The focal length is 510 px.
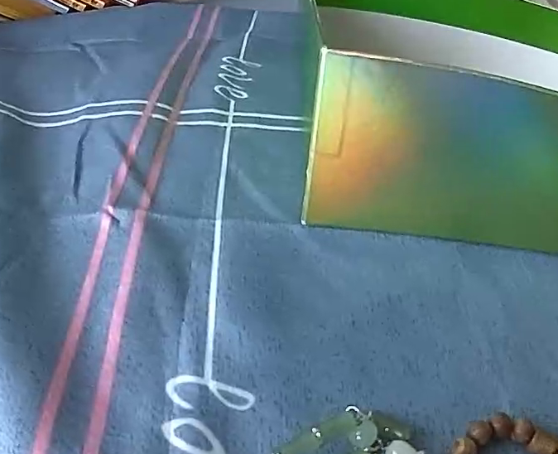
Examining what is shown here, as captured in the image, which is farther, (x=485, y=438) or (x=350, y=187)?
(x=350, y=187)

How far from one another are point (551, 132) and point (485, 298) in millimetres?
66

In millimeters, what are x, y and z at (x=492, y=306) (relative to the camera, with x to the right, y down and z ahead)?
(78, 26, 173)

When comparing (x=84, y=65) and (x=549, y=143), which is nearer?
(x=549, y=143)

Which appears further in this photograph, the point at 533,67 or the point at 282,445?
the point at 533,67

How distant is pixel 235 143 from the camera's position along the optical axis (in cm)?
24.4

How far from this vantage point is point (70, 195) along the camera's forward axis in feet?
0.679

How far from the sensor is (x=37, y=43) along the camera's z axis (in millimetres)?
369

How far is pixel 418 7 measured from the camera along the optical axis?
0.319m

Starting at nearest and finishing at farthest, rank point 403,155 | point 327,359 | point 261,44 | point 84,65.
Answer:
point 327,359 → point 403,155 → point 84,65 → point 261,44

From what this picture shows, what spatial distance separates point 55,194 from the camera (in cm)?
20.7

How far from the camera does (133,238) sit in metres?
0.187

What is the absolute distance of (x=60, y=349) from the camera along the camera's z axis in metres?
0.144

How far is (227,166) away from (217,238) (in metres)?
0.051

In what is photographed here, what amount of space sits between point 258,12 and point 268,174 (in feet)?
0.813

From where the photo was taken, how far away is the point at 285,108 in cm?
27.8

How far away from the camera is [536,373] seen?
0.498 ft

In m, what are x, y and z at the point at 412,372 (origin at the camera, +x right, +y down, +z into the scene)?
(0.042, 0.043, 0.149)

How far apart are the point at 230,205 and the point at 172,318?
0.207 ft

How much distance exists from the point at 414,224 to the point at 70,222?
13.5 centimetres

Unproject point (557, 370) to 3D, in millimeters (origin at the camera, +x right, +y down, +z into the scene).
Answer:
(98, 45, 153)

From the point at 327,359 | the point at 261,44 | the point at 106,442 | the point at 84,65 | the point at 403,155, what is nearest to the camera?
the point at 106,442

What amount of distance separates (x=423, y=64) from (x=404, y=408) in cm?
10.6
